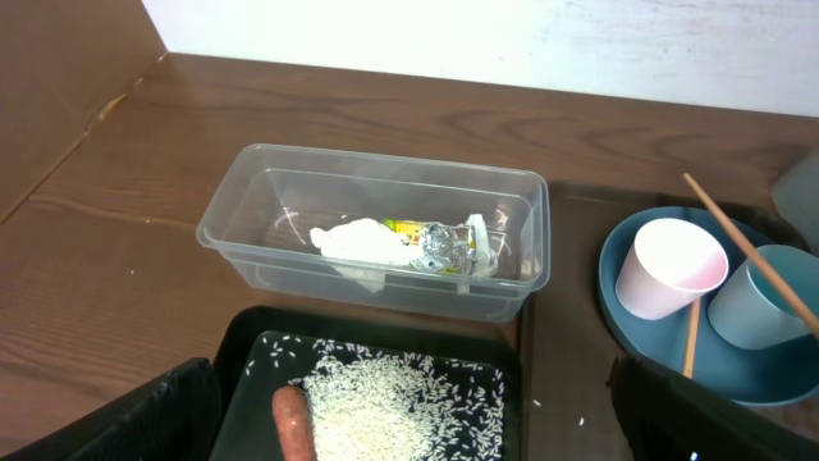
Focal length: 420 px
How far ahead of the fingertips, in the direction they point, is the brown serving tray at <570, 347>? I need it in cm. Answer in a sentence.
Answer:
The along-axis distance from the fingertips to the brown serving tray at <570, 347> works out to 24.2 cm.
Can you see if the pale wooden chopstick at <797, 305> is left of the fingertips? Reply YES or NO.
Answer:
NO.
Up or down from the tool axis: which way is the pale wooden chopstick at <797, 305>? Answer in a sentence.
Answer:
In the end effector's frame, the vertical direction toward the pale wooden chopstick at <797, 305> is down.
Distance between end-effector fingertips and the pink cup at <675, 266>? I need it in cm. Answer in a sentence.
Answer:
The distance separating the pink cup at <675, 266> from the fingertips is 38.2 cm.
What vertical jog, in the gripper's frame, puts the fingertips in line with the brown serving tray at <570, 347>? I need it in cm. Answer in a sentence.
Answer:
The gripper's vertical error to the brown serving tray at <570, 347>, expressed in its own frame, is 20.7 cm down.
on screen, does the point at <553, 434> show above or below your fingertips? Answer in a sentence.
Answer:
The point at <553, 434> appears below the fingertips in the frame.
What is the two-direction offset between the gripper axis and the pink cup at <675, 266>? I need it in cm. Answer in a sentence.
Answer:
The alignment correction needed for the pink cup at <675, 266> in the gripper frame is 24.6 cm right and 12.8 cm down.
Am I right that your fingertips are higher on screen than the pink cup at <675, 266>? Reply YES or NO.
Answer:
NO.
